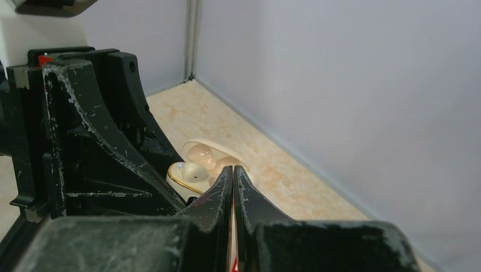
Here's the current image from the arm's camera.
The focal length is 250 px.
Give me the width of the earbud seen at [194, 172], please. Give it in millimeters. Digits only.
17

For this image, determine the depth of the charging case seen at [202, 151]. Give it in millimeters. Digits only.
175

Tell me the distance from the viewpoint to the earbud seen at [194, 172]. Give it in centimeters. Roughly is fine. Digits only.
16

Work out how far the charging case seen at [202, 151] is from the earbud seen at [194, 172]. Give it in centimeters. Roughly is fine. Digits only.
2

